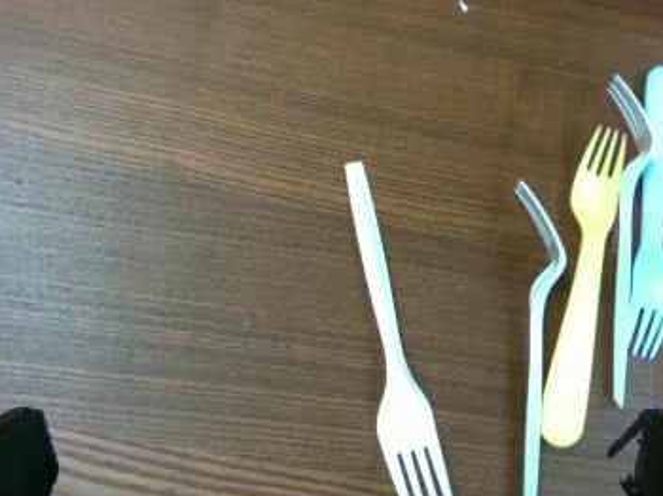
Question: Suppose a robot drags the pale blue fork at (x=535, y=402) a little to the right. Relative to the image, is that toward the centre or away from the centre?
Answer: away from the centre

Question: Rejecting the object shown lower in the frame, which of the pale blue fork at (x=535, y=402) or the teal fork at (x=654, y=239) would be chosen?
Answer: the teal fork

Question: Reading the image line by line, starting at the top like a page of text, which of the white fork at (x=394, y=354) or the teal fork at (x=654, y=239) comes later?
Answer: the white fork

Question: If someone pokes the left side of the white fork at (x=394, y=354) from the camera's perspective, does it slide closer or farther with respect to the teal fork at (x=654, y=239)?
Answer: closer

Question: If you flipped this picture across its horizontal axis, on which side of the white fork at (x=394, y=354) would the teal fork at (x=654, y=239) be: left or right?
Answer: right

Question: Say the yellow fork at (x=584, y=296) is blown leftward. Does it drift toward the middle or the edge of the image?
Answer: the middle

